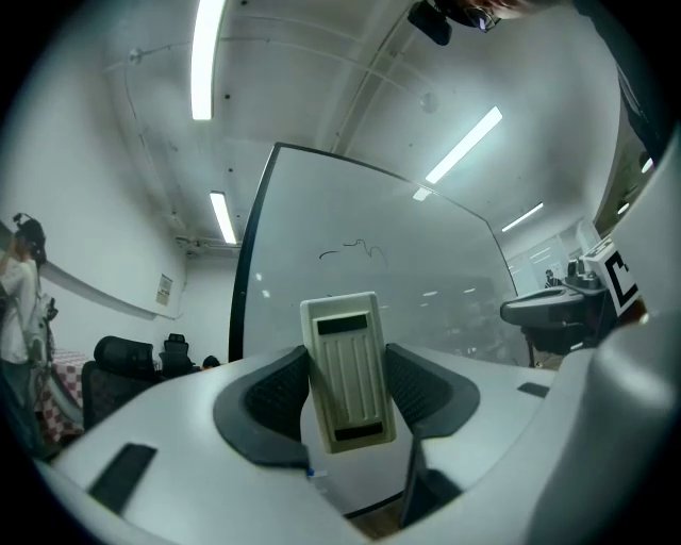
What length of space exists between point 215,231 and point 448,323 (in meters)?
4.212

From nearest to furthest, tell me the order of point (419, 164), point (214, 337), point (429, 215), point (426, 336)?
point (426, 336) < point (429, 215) < point (419, 164) < point (214, 337)

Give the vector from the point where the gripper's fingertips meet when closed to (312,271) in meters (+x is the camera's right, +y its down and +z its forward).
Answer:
(-0.062, -0.049, 0.179)

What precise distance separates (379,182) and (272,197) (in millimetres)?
355

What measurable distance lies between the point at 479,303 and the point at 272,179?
73.1 cm

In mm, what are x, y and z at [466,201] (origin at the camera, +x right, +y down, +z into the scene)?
(2967, -1615, 3099)

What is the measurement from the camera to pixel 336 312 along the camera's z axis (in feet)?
0.326

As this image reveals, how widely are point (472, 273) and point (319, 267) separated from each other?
22.09 inches

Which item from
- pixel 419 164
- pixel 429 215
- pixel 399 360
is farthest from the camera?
pixel 419 164

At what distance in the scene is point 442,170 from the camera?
66.31 inches

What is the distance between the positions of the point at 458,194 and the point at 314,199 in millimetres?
3978

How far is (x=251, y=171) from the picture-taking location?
209.5 centimetres

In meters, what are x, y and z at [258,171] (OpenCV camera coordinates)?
(-1.316, -1.530, 2.125)

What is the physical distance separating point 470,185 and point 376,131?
7.944 feet

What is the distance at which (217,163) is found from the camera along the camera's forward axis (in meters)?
1.756

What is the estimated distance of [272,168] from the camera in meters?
0.367

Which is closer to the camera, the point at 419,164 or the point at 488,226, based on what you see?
the point at 488,226

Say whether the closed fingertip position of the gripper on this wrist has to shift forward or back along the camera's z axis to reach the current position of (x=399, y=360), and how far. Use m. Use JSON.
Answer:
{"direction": "back", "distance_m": 0.032}

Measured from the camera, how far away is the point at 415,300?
1.133ft

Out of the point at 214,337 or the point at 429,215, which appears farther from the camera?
the point at 214,337

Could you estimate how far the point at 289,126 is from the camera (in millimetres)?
1627

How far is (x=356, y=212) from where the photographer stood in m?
0.394

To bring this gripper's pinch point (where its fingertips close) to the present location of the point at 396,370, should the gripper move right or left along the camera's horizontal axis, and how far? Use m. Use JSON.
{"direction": "right", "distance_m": 0.023}

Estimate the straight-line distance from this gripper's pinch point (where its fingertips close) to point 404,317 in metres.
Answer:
0.246

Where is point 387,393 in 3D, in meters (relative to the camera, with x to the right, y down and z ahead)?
(0.030, 0.080, 0.087)

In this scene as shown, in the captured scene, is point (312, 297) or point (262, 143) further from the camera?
point (262, 143)

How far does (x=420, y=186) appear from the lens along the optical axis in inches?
24.23
